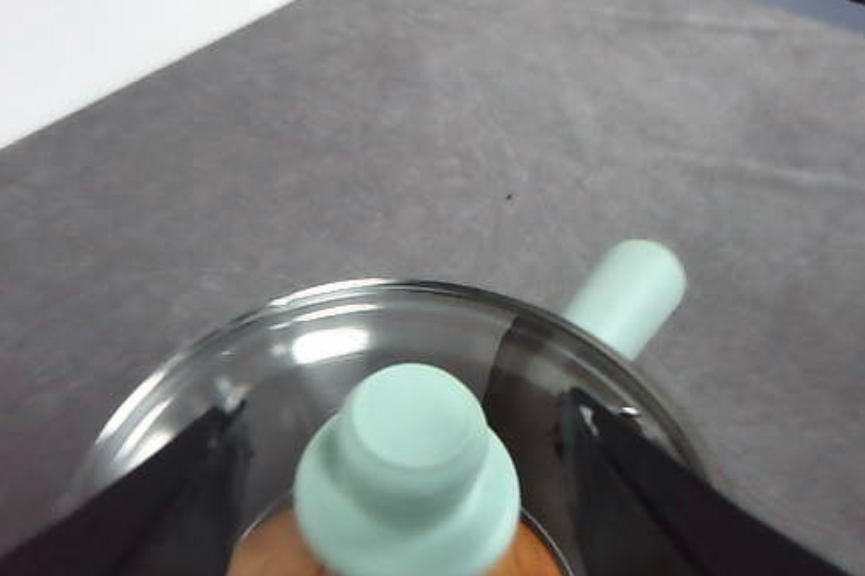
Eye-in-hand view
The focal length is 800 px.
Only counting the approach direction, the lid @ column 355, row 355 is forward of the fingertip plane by 0.115 m.
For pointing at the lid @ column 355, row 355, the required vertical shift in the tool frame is down.
